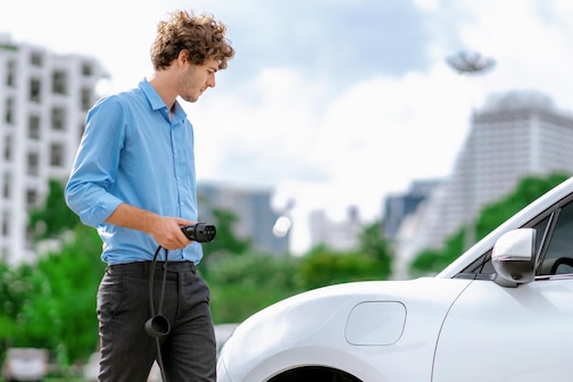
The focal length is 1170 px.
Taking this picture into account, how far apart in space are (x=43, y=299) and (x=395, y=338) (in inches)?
2240

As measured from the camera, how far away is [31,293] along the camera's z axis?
61.4 meters

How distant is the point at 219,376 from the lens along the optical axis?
4526 millimetres

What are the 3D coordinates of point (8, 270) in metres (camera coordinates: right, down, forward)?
(-14.35, 4.08, 60.71)

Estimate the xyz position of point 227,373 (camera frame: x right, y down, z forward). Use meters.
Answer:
(-0.22, 0.70, 4.49)

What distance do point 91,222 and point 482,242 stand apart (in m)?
1.34

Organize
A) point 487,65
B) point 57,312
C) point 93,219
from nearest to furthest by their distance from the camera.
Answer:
point 93,219 → point 487,65 → point 57,312

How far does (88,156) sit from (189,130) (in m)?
0.44

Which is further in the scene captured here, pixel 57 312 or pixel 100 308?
pixel 57 312

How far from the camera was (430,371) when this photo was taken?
392cm

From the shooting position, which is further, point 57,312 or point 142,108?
point 57,312

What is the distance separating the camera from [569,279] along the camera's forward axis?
12.6ft

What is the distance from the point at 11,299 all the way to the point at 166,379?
58579 mm

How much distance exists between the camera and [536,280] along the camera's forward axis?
3.90 metres

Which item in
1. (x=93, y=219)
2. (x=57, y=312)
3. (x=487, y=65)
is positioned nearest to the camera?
(x=93, y=219)

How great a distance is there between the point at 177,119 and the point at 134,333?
29.3 inches

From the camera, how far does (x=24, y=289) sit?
60943 mm

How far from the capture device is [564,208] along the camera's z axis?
3982 millimetres

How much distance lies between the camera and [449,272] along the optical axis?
411 cm

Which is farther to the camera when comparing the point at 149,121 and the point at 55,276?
the point at 55,276

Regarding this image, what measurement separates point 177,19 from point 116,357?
112 cm

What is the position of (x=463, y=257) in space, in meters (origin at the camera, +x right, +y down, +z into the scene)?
(0.62, 0.23, 4.11)

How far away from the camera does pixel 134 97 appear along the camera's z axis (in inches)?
153
